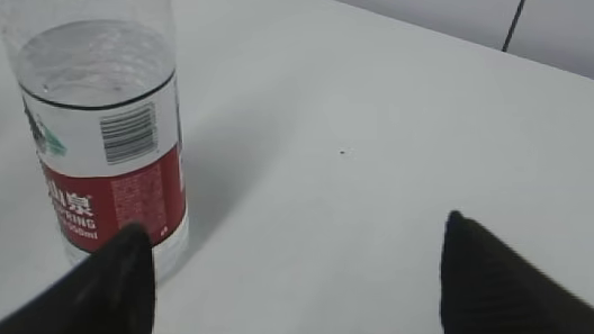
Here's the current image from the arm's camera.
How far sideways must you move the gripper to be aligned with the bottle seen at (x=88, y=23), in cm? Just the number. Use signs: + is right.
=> -7.2
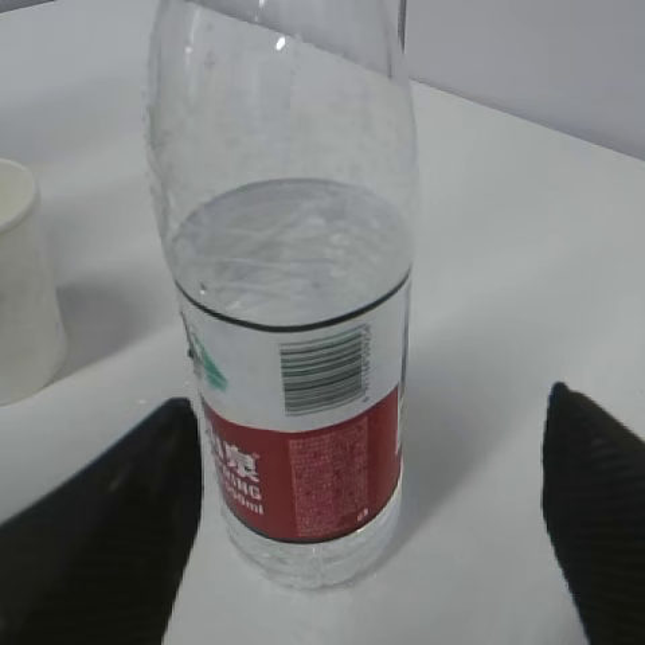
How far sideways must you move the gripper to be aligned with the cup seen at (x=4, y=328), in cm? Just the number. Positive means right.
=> -14.4
